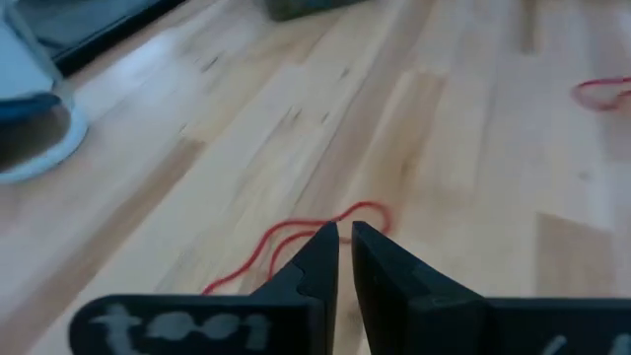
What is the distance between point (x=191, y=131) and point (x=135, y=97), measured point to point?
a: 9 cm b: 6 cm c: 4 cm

a: 9 cm

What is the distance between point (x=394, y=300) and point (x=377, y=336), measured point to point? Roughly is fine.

2 cm

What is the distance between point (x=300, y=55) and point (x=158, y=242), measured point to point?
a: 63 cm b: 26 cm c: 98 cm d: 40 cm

b: 26 cm

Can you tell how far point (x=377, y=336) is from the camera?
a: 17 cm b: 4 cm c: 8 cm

c: 8 cm

